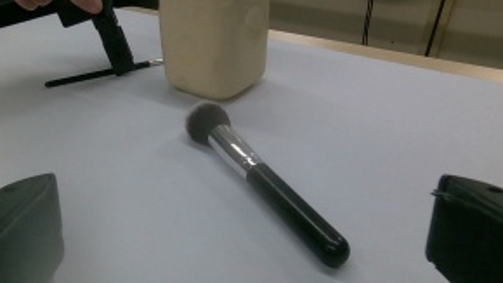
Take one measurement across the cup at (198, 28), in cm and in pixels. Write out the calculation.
Actual span ~ 9.7 cm
Edge pixels: (160, 28), (267, 28)
Span in pixels = 267 - 160 = 107 px
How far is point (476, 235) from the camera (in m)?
0.08
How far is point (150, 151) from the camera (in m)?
0.29
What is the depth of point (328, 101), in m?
0.34
